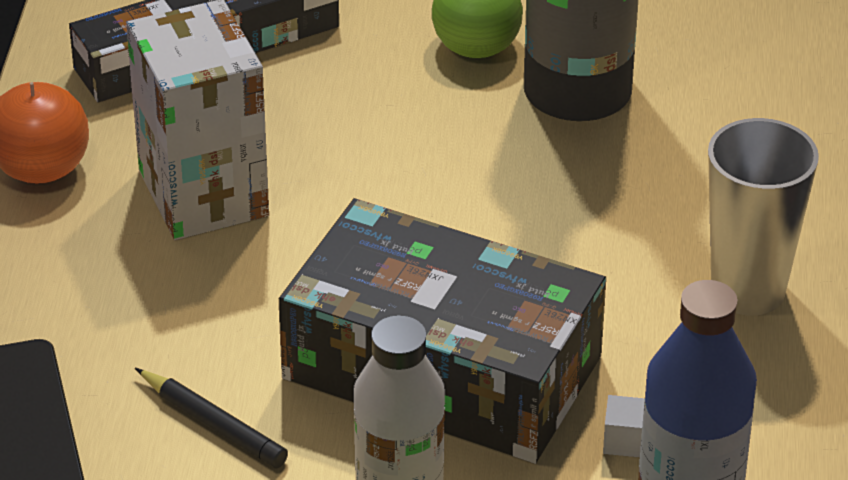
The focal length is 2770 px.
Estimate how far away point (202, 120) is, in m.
1.751
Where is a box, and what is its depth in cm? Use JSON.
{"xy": [471, 311], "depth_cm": 165.7}
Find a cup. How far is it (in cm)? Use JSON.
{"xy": [758, 207], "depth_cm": 168.5}
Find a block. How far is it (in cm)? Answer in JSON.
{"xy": [623, 426], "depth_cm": 164.7}
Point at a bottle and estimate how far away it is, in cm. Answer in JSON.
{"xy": [699, 394], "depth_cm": 149.7}
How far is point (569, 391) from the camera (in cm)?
168.0
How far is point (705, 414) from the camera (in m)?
1.500
